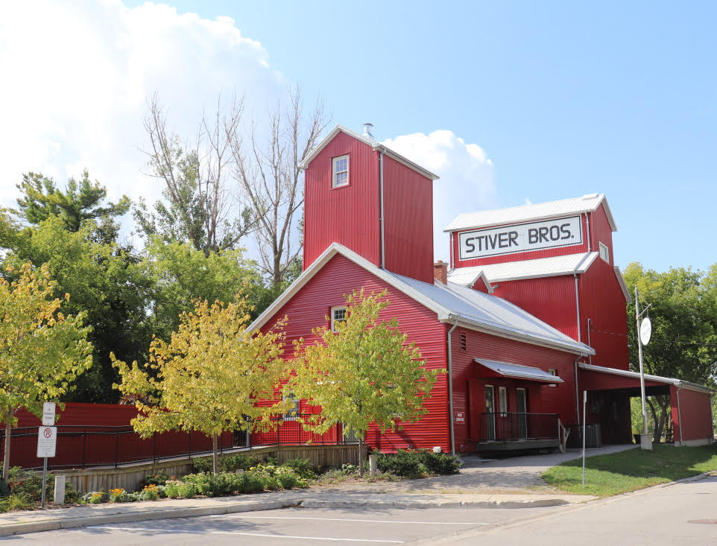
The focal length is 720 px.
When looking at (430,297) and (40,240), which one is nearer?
(430,297)

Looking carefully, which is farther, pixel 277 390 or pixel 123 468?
pixel 277 390

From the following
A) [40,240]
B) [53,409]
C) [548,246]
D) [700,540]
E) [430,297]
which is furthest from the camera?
[548,246]

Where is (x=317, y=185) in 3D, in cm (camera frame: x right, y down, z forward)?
(-172, -369, 3055)

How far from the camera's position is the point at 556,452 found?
2931cm

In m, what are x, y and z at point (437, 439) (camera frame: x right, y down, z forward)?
(2.70, 5.68, 24.58)

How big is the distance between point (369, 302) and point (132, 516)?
34.3ft

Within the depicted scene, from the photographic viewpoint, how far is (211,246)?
44.3m

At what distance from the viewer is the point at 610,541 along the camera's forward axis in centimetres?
1023

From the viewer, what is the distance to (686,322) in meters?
50.5

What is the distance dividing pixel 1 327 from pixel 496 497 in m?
12.0

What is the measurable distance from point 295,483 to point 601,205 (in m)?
28.4

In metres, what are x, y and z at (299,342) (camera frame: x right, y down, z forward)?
(-1.95, 2.31, 24.03)

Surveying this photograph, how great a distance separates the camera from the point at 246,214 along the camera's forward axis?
148ft

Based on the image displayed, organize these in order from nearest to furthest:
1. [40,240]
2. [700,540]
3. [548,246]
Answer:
[700,540], [40,240], [548,246]

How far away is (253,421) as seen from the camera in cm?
2102

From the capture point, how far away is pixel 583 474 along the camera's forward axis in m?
18.0

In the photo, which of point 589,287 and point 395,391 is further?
point 589,287

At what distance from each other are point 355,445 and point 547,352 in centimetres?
1171

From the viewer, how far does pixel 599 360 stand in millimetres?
38312

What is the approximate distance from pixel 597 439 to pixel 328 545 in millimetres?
24650

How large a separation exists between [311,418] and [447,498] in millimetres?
6422

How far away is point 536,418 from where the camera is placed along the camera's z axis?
30.0 meters
